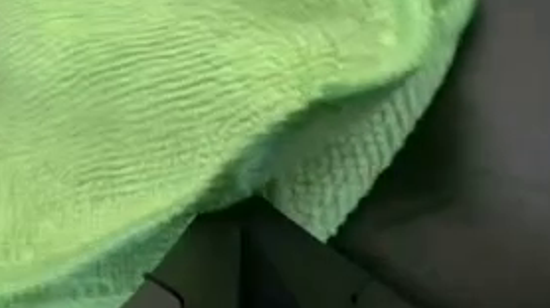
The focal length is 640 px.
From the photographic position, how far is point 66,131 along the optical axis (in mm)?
140

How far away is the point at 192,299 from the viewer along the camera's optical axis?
68 mm

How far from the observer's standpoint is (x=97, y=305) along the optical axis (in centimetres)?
13.1

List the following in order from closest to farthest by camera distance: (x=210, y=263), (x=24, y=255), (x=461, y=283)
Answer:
(x=210, y=263), (x=461, y=283), (x=24, y=255)

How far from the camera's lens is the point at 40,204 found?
0.14m

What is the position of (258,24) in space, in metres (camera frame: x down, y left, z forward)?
(-0.026, 0.004, 0.130)

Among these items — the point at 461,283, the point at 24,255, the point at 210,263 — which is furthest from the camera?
the point at 24,255

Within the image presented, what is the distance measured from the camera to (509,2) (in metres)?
0.12

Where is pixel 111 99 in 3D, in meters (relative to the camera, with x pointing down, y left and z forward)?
(-0.012, 0.036, 0.136)

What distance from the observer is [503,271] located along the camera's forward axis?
0.349 ft

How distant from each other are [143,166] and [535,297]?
0.07 m

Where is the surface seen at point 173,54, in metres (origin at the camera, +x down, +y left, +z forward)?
(-0.021, 0.022, 0.133)

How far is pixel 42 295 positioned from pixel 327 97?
0.07m

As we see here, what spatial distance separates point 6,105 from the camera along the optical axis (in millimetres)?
148

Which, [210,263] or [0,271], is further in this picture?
[0,271]

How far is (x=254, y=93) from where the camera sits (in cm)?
12.5

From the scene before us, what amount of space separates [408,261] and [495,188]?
18mm

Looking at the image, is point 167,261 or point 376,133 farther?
point 376,133

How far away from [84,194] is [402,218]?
6.6cm

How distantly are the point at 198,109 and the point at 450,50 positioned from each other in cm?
4.8

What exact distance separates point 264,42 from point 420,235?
47 millimetres

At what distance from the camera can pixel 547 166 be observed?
0.11m

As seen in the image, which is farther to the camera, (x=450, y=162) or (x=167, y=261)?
(x=450, y=162)
